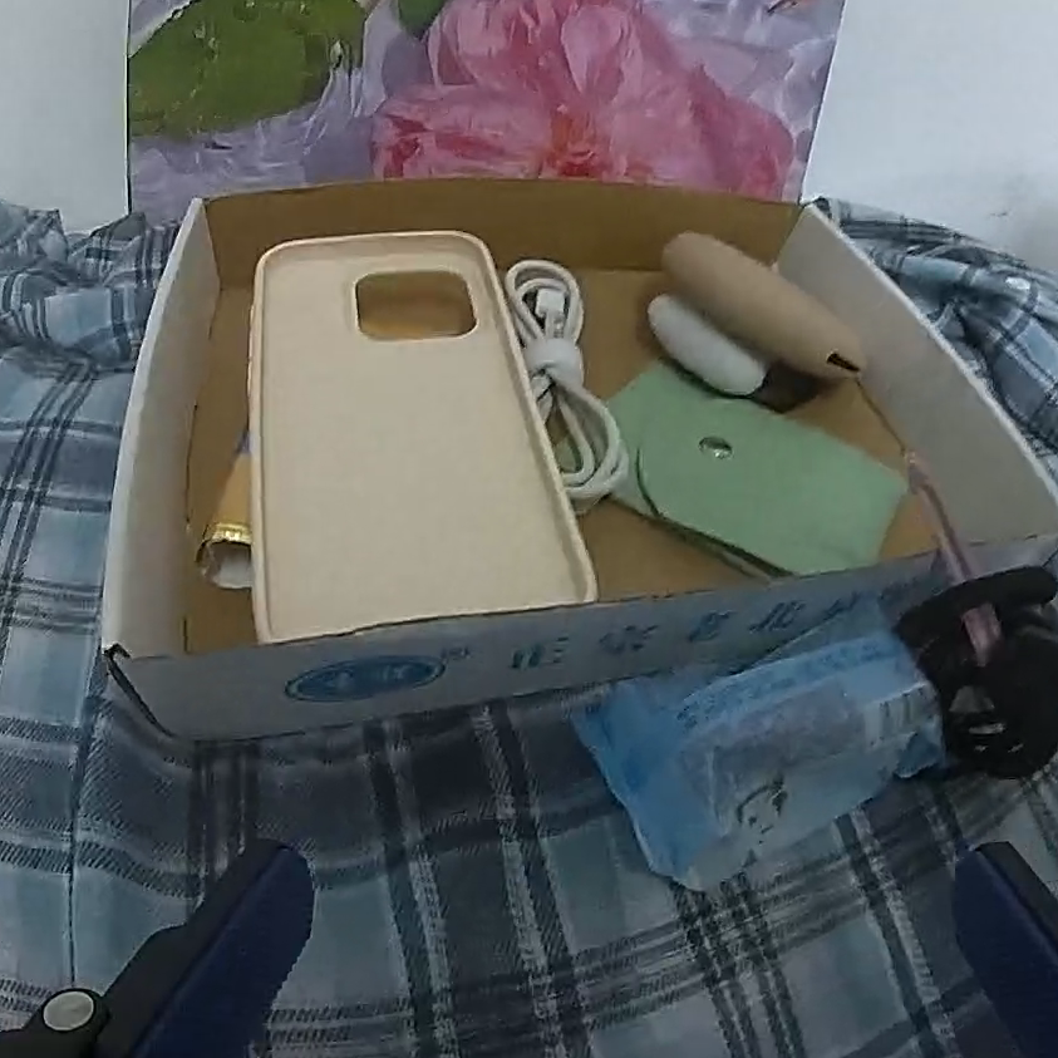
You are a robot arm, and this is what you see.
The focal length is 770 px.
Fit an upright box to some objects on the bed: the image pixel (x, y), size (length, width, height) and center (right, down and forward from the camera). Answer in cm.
1. blue tissue pack: [713, 774], [6.7, 4.0, 3.2], [4.7, 4.4, 14.6] cm

